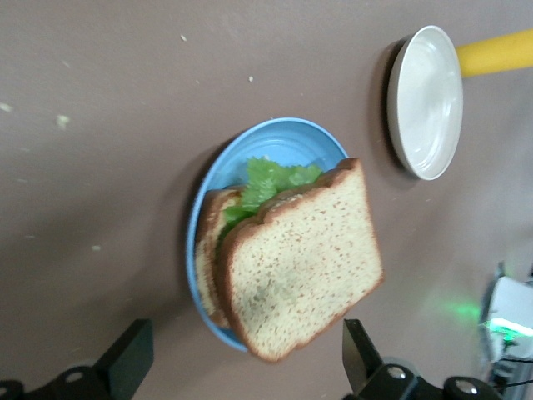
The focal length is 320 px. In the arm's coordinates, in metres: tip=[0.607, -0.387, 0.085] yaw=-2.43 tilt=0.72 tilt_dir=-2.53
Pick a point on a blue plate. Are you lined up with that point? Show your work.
Blue plate: at (289, 141)
Where the gripper would land if lowered vertically: (168, 275)
Error right in the picture ≈ 0.117 m
Error up in the picture ≈ 0.097 m
Picture right, in the arm's axes = (cos(yaw), sin(yaw)) = (cos(-2.43), sin(-2.43)) = (-0.757, -0.653)
Picture up, in the arm's axes = (-sin(yaw), cos(yaw)) = (0.653, -0.757)
Move = error right · picture right + error up · picture up = 0.117 · (-0.757, -0.653) + 0.097 · (0.653, -0.757) = (-0.025, -0.150) m
New position = tip + move = (0.607, -0.387) + (-0.025, -0.150) = (0.582, -0.537) m
Length of the move = √((-0.025)² + (-0.150)²) = 0.152 m
Lined up (within 0.02 m)? 0.152 ≥ 0.02, so no
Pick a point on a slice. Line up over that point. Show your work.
Slice: at (298, 262)
Where the gripper would land if lowered vertically: (168, 275)
Error right in the picture ≈ 0.071 m
Error up in the picture ≈ 0.009 m
Picture right, in the arm's axes = (cos(yaw), sin(yaw)) = (cos(-2.43), sin(-2.43)) = (-0.757, -0.653)
Picture up, in the arm's axes = (-sin(yaw), cos(yaw)) = (0.653, -0.757)
Move = error right · picture right + error up · picture up = 0.071 · (-0.757, -0.653) + 0.009 · (0.653, -0.757) = (-0.048, -0.053) m
New position = tip + move = (0.607, -0.387) + (-0.048, -0.053) = (0.559, -0.440) m
Length of the move = √((-0.048)² + (-0.053)²) = 0.072 m
Lined up to begin with (within 0.02 m)? 0.072 ≥ 0.02, so no
